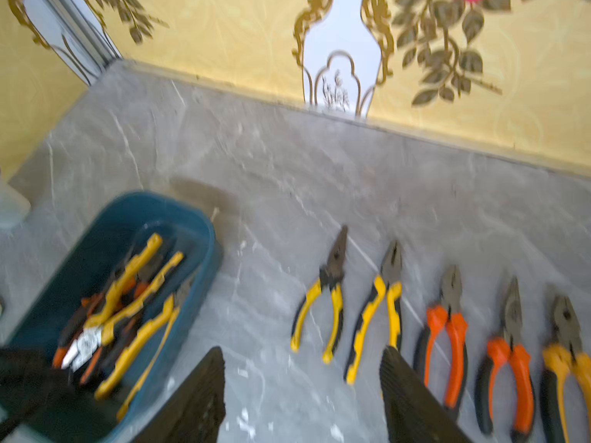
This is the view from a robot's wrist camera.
In this wrist-cam shot, is the yellow-handled pliers at column 565, row 358 right of the fingers?
Yes

How far does the TCP still need to travel forward to reach the level of the yellow-handled pliers at column 565, row 358? (in inches)
The yellow-handled pliers at column 565, row 358: 5.0 in.

